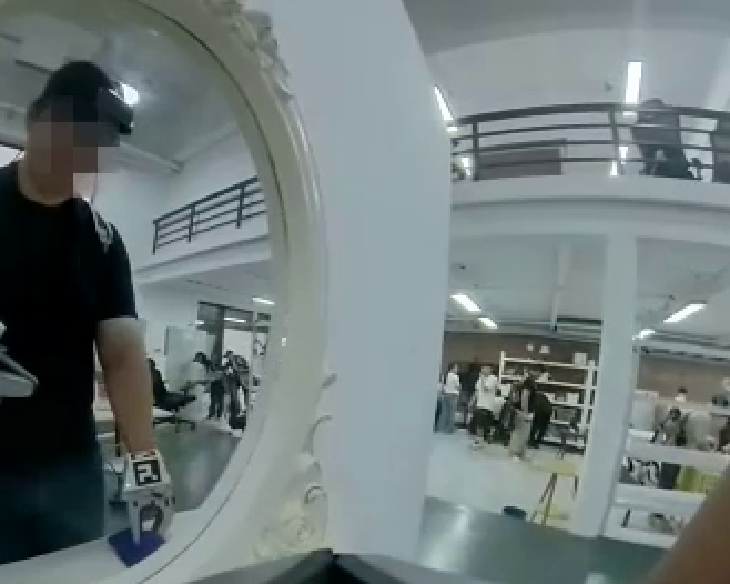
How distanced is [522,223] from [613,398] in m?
1.616

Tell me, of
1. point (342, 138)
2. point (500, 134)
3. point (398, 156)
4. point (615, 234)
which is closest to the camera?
point (342, 138)

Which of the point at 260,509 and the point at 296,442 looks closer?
the point at 260,509

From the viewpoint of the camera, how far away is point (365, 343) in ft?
1.937

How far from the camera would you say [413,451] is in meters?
0.895

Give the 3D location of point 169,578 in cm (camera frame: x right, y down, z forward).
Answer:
(-19.6, 27.8, 21.8)

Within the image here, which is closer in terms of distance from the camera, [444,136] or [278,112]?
[278,112]

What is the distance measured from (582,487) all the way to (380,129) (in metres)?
2.921

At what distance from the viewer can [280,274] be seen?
0.442 metres

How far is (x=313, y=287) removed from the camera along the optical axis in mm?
440

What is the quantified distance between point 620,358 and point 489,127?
2501 mm

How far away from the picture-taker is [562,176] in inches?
107.95

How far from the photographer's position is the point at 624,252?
2449mm

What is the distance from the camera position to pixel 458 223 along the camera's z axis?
3.195 m

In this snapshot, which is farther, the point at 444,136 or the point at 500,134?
the point at 500,134

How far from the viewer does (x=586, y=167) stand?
9.621 ft

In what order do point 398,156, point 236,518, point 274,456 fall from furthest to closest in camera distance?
point 398,156, point 274,456, point 236,518

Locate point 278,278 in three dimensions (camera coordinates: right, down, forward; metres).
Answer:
(-0.114, -0.020, 0.444)

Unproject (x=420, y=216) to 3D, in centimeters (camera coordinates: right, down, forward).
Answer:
(14.5, -20.0, 91.1)

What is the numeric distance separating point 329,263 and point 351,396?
0.225m

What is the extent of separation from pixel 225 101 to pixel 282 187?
13.1cm

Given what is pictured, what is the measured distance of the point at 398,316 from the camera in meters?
0.749

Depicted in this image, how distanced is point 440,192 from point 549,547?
257.6 centimetres
